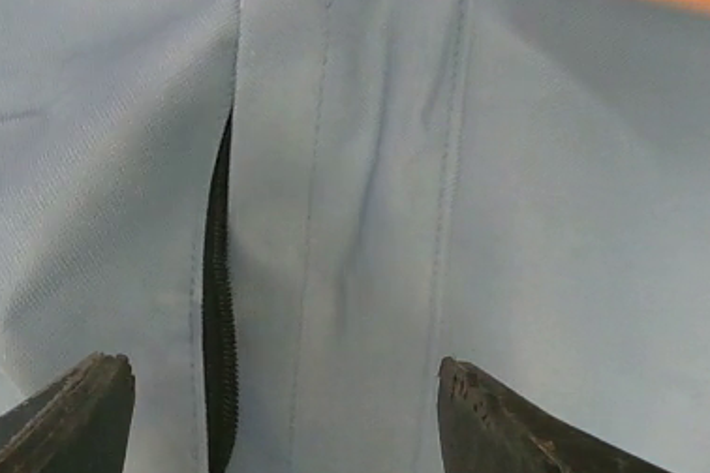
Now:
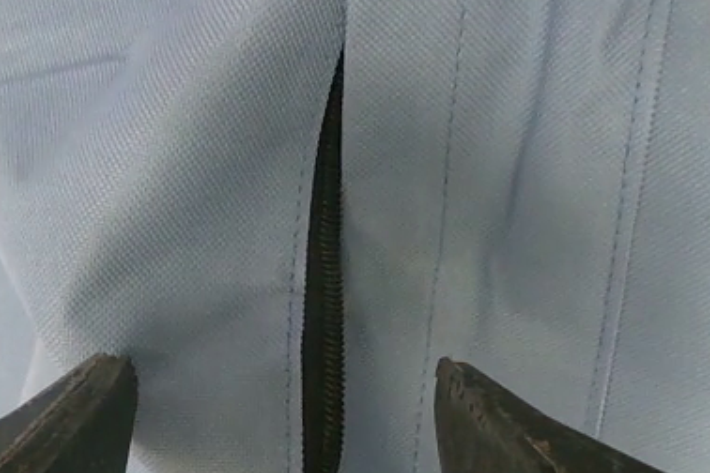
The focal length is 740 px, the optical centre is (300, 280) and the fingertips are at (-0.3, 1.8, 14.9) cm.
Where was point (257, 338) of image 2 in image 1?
[165, 340]
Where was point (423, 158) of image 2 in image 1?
[292, 196]
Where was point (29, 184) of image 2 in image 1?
out of view
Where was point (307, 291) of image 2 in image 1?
[204, 302]
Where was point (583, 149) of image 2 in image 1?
[410, 190]
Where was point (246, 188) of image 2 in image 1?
[155, 220]
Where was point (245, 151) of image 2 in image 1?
[154, 189]
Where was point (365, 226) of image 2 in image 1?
[246, 250]
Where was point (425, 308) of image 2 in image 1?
[295, 318]
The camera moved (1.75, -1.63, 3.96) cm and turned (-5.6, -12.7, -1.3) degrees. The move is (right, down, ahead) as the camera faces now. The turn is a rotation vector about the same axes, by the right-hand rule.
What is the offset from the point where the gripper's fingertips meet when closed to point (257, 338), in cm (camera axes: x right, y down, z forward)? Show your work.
In image 1: (165, 340)
Lens distortion: small
With the camera's turn undone = (165, 340) rotated by (5.6, 12.7, 1.3) degrees = (330, 266)
Shift in x = 330 - 257 = 73 px
Pixels from centre = 330 - 300 = 30 px
Depth = (focal length × move right - pixels from centre × move ahead) / shift = (740 × 1.75 - 30 × 3.96) / 73 = (1295 - 118.8) / 73 = 1176.2 / 73 = 16.1 cm
Right of the camera = (x - centre x) × depth / focal length = (257 - 300) × 16.1 / 740 = -0.9 cm
Down from the camera = (y - centre y) × depth / focal length = (338 - 280) × 16.1 / 740 = 1.3 cm
Offset = (right, down, depth) - fingertips = (-0.9, 1.3, 16.1) - (-0.3, 1.8, 14.9) = (-0.6, -0.5, 1.2) cm
Between the fingers? maybe
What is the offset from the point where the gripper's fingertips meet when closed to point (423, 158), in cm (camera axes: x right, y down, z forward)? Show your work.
In image 1: (292, 196)
Lens distortion: small
With the camera's turn undone = (292, 196) rotated by (5.6, 12.7, 1.3) degrees = (463, 120)
Shift in x = 463 - 423 = 40 px
Pixels from centre = 463 - 300 = 163 px
Depth = (focal length × move right - pixels from centre × move ahead) / shift = (740 × 1.75 - 163 × 3.96) / 40 = (1295 - 645.48) / 40 = 649.52 / 40 = 16.2 cm
Right of the camera = (x - centre x) × depth / focal length = (423 - 300) × 16.2 / 740 = 2.7 cm
Down from the camera = (y - centre y) × depth / focal length = (158 - 280) × 16.2 / 740 = -2.7 cm
Offset = (right, down, depth) - fingertips = (2.7, -2.7, 16.2) - (-0.3, 1.8, 14.9) = (3.0, -4.5, 1.3) cm
Between the fingers? no
